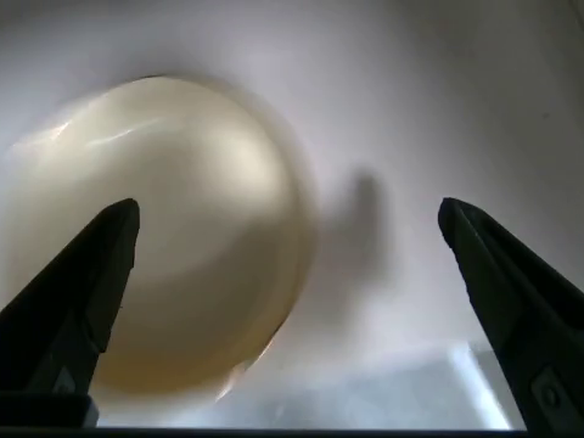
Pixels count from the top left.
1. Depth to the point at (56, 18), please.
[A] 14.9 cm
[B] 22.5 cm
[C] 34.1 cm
[B]
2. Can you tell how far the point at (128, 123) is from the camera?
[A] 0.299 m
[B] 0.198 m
[B]
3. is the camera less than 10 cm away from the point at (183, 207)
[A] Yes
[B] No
[B]
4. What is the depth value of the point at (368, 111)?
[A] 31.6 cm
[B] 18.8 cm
[B]
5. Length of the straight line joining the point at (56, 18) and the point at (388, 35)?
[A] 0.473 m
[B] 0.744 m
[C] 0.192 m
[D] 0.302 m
[C]
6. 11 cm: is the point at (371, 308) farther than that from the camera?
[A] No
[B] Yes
[B]
